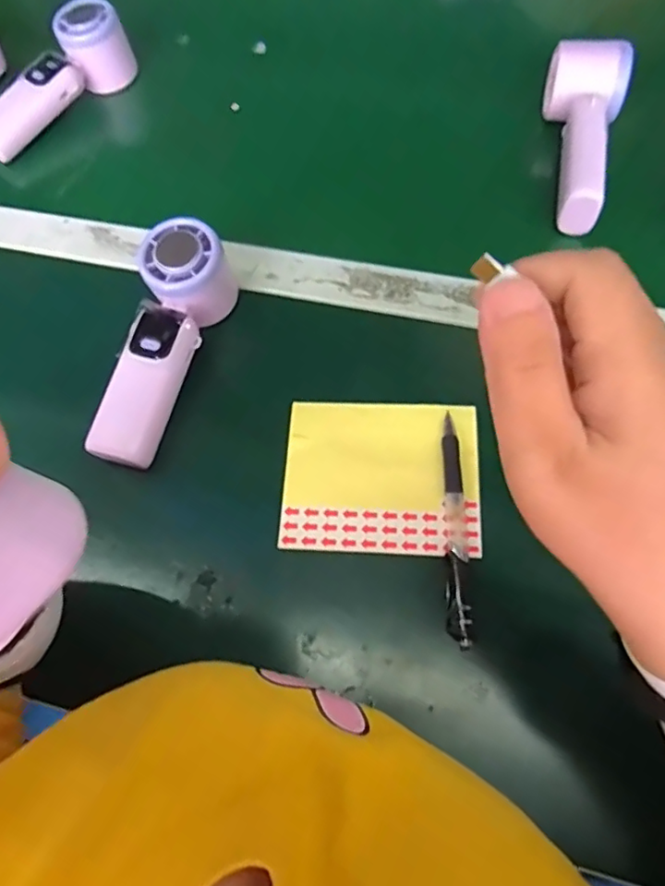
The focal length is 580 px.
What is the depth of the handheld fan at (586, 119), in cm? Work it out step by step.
Opposite edges: (599, 39), (558, 231)
True size ≈ 14.9 cm
Size in the image = √((599 − 558)² + (231 − 39)²) = 196 px
Distance from the camera = focal length × true size / size in the image = 580 × 14.9 / 196 = 44.1 cm
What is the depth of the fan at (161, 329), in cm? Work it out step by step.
Opposite edges: (201, 220), (132, 467)
True size ≈ 16.9 cm
Size in the image = √((201 − 132)² + (467 − 220)²) = 256 px
Distance from the camera = focal length × true size / size in the image = 580 × 16.9 / 256 = 38.3 cm
